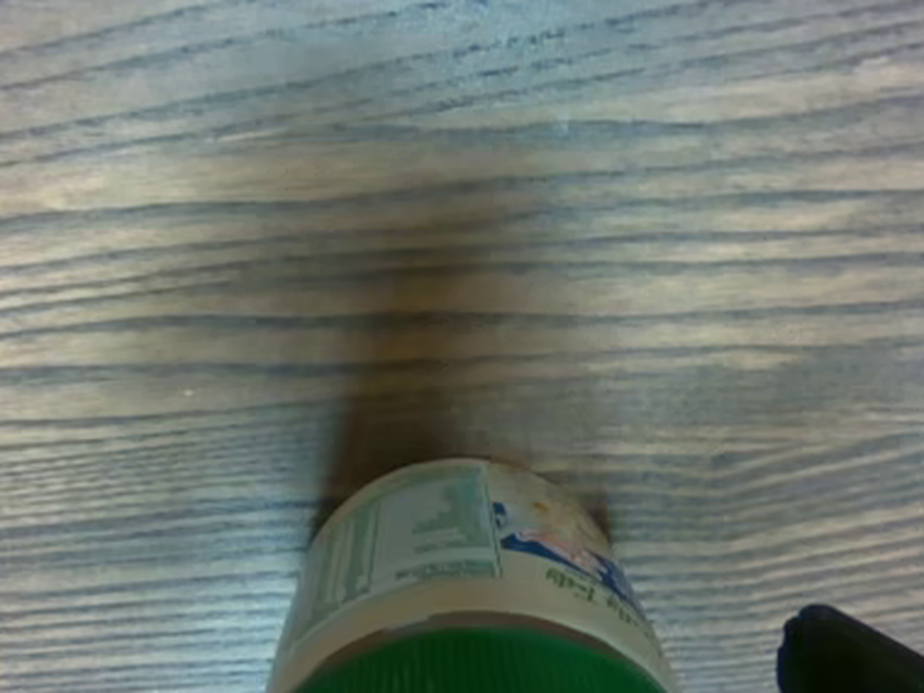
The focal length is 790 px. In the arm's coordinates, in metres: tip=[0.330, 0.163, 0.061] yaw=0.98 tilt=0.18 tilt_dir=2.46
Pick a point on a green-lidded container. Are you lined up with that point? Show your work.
Green-lidded container: at (474, 682)
Where the gripper would land: (403, 643)
Gap right in the picture ≈ 0.008 m
Gap up in the picture ≈ -0.002 m
Picture right, in the arm's axes = (cos(yaw), sin(yaw)) = (cos(0.98), sin(0.98)) = (0.557, 0.830)
Picture up, in the arm's axes = (-sin(yaw), cos(yaw)) = (-0.830, 0.557)
Move = gap right × picture right + gap up × picture up = 0.008 × (0.557, 0.830) + (-0.002) × (-0.830, 0.557) = (0.006, 0.006) m
Goal = tip + move = (0.330, 0.163) + (0.006, 0.006) = (0.336, 0.169) m
Distance to move = √(0.006² + 0.006²) = 0.008 m
Lined up (within 0.02 m)? 0.008 < 0.02, so yes
